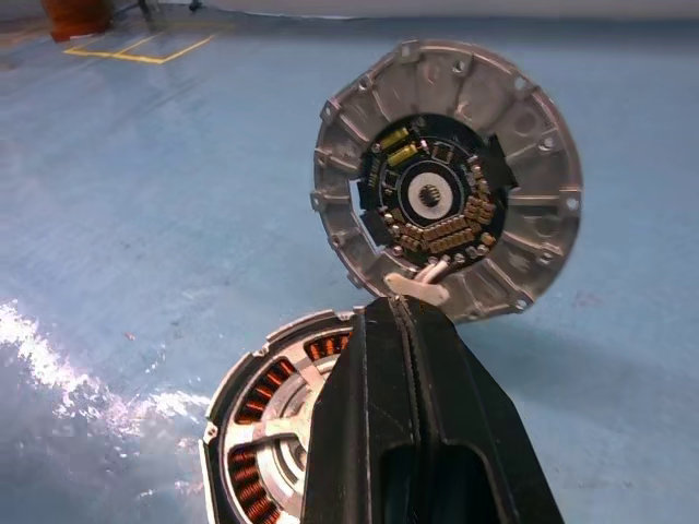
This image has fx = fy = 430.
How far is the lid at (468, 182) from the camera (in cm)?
14.4
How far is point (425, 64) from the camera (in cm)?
12.8
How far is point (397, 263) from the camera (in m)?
0.162
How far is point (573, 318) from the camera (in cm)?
19.4
